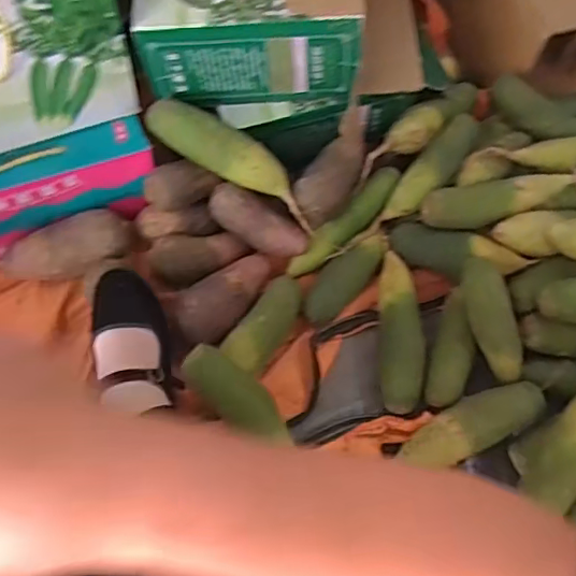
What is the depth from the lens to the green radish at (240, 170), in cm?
77.6
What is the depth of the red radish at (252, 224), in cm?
79.1
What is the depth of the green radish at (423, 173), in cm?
83.3
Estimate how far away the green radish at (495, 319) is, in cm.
75.1
